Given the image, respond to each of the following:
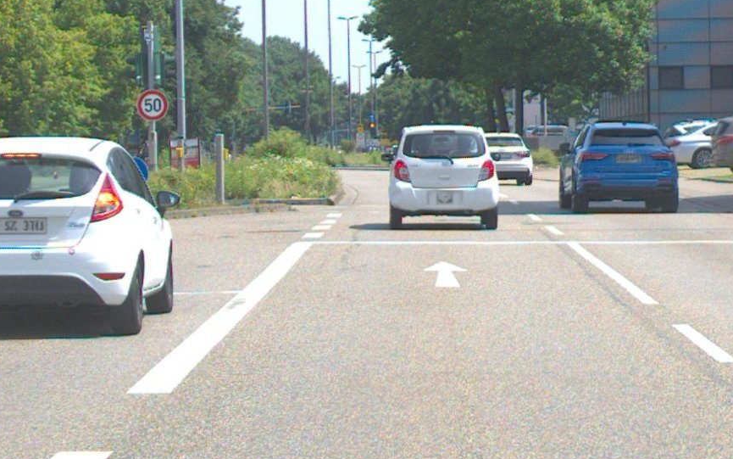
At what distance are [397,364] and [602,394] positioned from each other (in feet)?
7.70

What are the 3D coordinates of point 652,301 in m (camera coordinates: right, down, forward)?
(2.42, 0.61, 24.55)

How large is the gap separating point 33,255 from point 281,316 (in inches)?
106

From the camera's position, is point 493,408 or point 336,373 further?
point 336,373

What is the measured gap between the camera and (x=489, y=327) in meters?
21.6

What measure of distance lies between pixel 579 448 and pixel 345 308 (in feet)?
34.5

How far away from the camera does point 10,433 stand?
14.6 m

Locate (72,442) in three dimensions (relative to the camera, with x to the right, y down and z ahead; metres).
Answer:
(-1.40, 1.01, 13.98)

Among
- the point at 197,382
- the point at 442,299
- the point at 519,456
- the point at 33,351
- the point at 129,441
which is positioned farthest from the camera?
the point at 442,299

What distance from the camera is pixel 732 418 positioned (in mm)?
14821

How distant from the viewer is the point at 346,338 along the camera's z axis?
66.3ft

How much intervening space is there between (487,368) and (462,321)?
4.20 metres

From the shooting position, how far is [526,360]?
60.7 feet

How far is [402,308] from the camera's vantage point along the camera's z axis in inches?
944

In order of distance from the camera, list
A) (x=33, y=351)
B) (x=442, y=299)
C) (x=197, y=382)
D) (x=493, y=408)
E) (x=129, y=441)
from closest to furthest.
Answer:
(x=129, y=441)
(x=493, y=408)
(x=197, y=382)
(x=33, y=351)
(x=442, y=299)

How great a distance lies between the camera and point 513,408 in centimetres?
1544

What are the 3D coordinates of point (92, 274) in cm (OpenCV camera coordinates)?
(-196, 32, 2094)

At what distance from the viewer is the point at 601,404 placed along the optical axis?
1571 cm

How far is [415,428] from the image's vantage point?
47.4 ft

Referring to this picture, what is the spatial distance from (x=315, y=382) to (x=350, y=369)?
2.50 feet

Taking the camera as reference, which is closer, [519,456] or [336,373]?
[519,456]

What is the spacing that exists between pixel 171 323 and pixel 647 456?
9.45 m
